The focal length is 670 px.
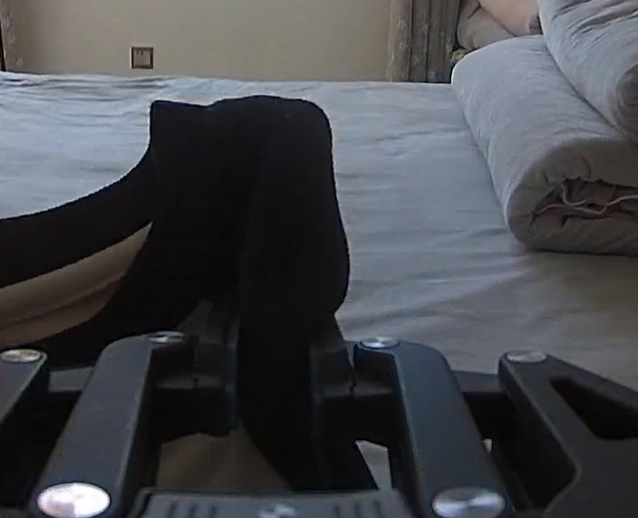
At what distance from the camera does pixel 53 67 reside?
2.398 meters

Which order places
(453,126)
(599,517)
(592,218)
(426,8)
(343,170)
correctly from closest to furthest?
(599,517)
(592,218)
(343,170)
(453,126)
(426,8)

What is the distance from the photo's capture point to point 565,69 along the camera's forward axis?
31.14 inches

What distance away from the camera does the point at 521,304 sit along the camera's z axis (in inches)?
22.69

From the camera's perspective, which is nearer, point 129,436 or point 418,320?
point 129,436

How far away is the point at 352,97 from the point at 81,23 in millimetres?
1549

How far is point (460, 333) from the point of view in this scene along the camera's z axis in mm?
536

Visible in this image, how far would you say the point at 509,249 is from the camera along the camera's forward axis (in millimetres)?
679

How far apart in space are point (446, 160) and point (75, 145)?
54.3cm

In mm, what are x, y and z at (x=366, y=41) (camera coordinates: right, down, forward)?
(179, -786, 2359)

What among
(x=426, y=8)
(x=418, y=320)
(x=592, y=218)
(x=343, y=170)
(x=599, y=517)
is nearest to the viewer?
(x=599, y=517)

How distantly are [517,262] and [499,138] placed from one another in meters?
0.187

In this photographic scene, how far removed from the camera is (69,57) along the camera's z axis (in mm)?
2382

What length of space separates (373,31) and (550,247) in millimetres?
1861

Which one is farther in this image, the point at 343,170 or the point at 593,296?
the point at 343,170

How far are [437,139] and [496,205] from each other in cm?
26.7

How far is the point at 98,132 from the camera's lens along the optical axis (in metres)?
1.017

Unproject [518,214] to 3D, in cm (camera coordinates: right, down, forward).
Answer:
(20.5, -4.2, 67.3)

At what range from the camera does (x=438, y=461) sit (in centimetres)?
6.9

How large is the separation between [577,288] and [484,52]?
59.8 centimetres

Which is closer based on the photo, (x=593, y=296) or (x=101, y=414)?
(x=101, y=414)

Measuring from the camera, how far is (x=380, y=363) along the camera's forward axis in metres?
0.098

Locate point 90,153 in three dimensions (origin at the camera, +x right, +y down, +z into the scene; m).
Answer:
(-0.326, -0.145, 0.916)
